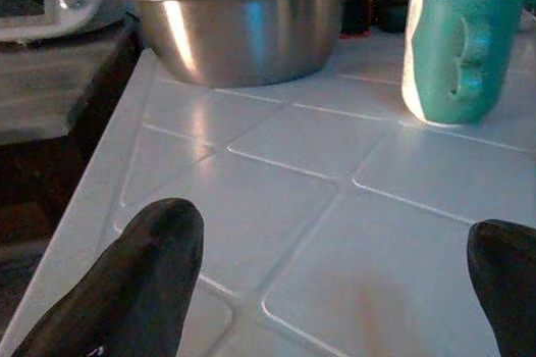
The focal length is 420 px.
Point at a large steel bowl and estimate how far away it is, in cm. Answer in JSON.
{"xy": [225, 48], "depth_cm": 39.2}
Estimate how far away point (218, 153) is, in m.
0.290
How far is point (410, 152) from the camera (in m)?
0.278
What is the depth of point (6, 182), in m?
0.410
